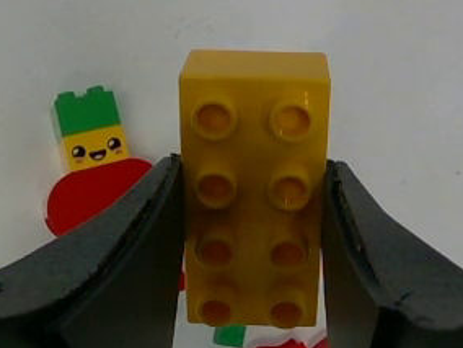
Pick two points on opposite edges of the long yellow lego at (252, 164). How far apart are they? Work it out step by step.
Real size: about 6.4 cm
Endpoints: (249, 323), (255, 52)
Apparent size = sqrt((255 - 249)^2 + (323 - 52)^2) = 271 px
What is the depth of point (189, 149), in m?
0.14
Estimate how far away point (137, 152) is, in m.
0.38
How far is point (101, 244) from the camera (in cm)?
9.3
